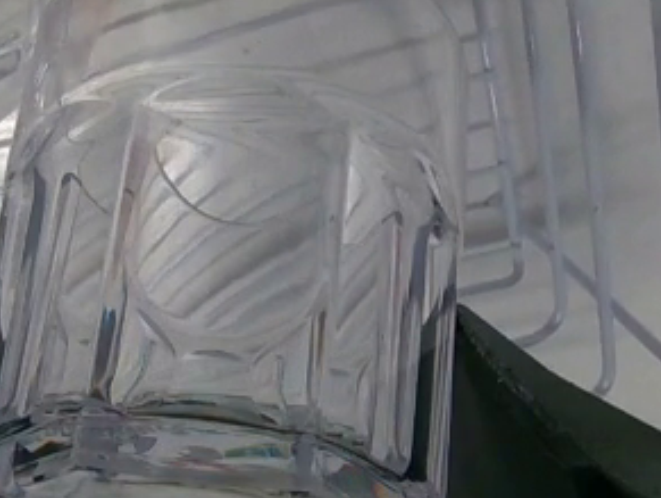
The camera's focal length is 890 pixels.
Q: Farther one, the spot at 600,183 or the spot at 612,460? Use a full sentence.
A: For the spot at 600,183 versus the spot at 612,460, the deeper object is the spot at 600,183.
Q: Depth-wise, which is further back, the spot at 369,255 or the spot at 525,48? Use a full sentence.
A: Comparing the spot at 369,255 with the spot at 525,48, the object at greater depth is the spot at 525,48.
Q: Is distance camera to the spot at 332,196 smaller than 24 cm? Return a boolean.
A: true
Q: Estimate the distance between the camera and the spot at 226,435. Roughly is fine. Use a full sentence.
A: Measured from the camera, the spot at 226,435 is 10 cm away.
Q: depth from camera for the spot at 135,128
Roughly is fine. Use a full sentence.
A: The distance from the camera to the spot at 135,128 is 11 cm.
